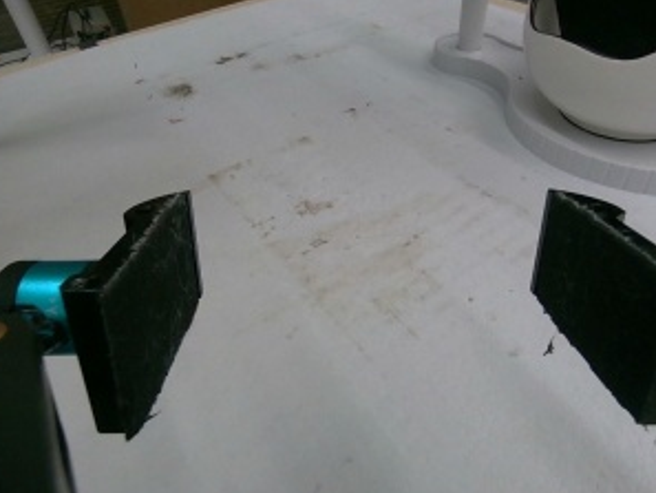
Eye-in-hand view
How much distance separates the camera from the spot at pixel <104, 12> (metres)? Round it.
Depth: 2.10 metres.
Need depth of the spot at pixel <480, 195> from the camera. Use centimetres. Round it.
Close to 27 centimetres.
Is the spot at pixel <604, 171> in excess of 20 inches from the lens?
Nope
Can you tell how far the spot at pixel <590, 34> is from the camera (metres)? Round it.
Roughly 0.27 metres from the viewpoint.
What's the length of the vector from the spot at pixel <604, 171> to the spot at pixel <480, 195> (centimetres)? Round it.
My estimate is 7 centimetres.
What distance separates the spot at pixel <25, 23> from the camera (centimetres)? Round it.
It's about 187 centimetres away.
